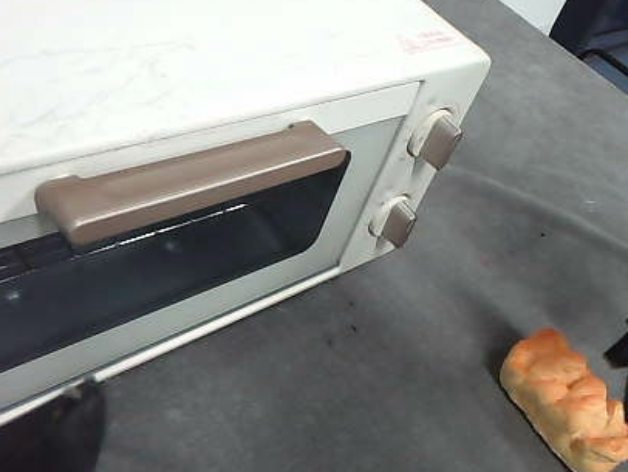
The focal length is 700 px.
[INFO] sensor-to-pixel [333, 424] distance: 0.451m.
[INFO] range to pixel [44, 240]: 0.292m.
[INFO] farther from viewpoint pixel [556, 203] vs pixel [135, 31]: Pixel [556, 203].
[INFO] pixel [328, 387] depth estimate: 0.470m.
[INFO] Distance (pixel [545, 20], pixel [593, 461]): 1.428m.
[INFO] foreground pick, pixel [545, 20] vs pixel [593, 461]: Pixel [593, 461].
